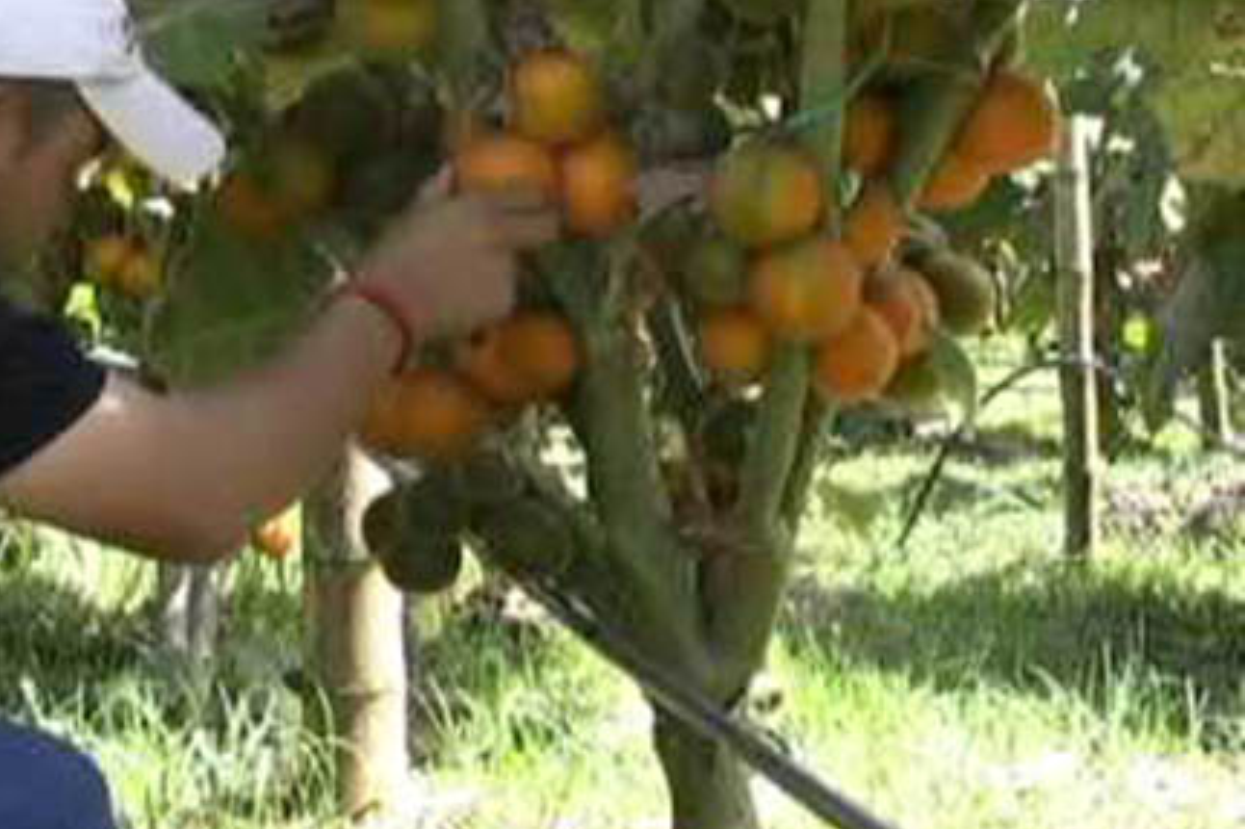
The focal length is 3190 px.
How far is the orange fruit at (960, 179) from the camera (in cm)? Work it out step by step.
Edge pixels: (969, 155), (928, 210)
Real size ~ 5.4 cm
Apparent size = sqrt((969 - 928)**2 + (210 - 155)**2) = 69 px
Depth = focal length * real size / apparent size = 3190 * 5.4 / 69 = 249.7 cm
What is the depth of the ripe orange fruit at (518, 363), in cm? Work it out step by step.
Edge pixels: (457, 357), (580, 357)
Real size ~ 9.1 cm
Apparent size = 580 - 457 = 123 px
Depth = focal length * real size / apparent size = 3190 * 9.1 / 123 = 236.0 cm
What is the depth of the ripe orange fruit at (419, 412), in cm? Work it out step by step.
Edge pixels: (364, 422), (491, 422)
Real size ~ 9.6 cm
Apparent size = 491 - 364 = 127 px
Depth = focal length * real size / apparent size = 3190 * 9.6 / 127 = 241.1 cm
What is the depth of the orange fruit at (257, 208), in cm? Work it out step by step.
Edge pixels: (225, 178), (277, 235)
Real size ~ 6.3 cm
Apparent size = sqrt((277 - 225)**2 + (235 - 178)**2) = 77 px
Depth = focal length * real size / apparent size = 3190 * 6.3 / 77 = 261.0 cm
